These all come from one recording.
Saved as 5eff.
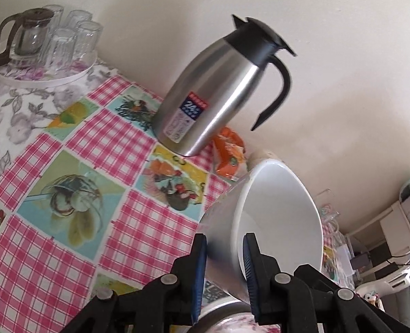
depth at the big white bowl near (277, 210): 18.2 cm.
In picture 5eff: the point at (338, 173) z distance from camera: 57.3 cm.
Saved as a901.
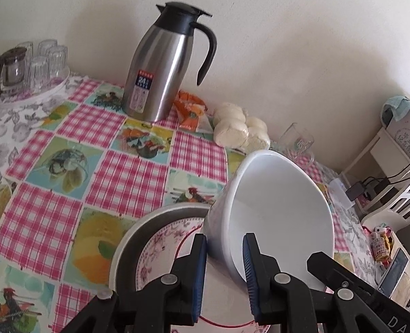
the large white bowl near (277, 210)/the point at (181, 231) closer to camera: The large white bowl near (277, 210).
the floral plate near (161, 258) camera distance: 23.2 cm.
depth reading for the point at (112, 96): 48.8 cm.
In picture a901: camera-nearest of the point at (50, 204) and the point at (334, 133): The point at (50, 204).
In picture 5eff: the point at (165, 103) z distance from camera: 36.6 cm.
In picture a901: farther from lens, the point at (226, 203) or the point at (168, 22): The point at (168, 22).
